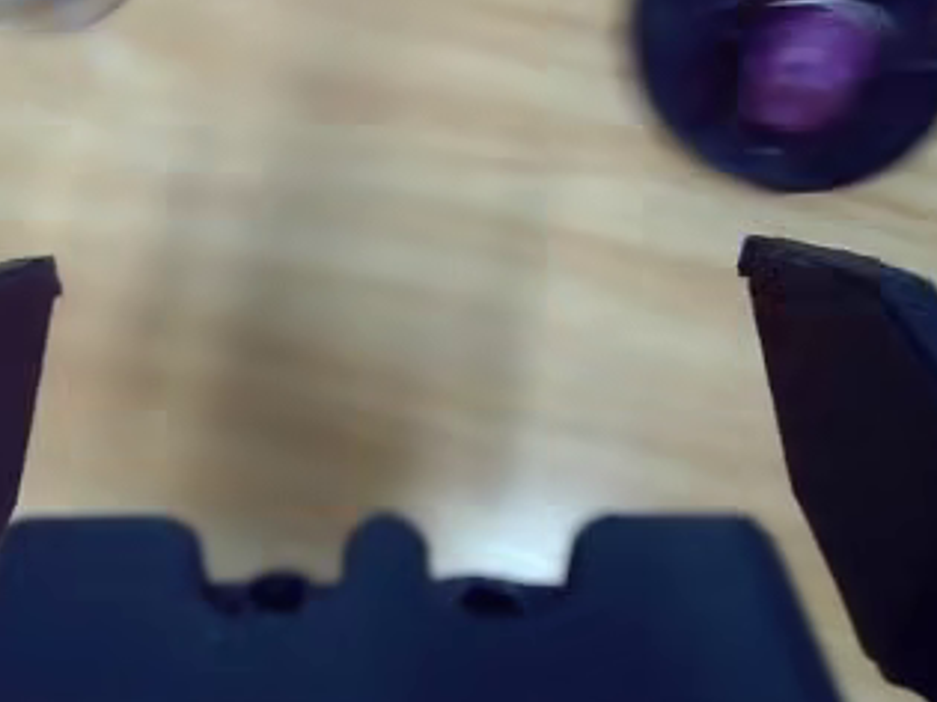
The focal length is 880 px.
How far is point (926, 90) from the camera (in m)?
0.273
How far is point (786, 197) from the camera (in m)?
0.280
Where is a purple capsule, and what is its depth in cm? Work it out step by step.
Location: (810, 60)
Edge pixels: (751, 45), (864, 82)
Size in pixels = √((864 - 751)² + (82 - 45)²) = 119 px
Physical size ≈ 3.2 cm
Distance from the camera = focal length × physical size / size in pixels = 880 × 3.2 / 119 = 23.7 cm
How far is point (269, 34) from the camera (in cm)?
29.3
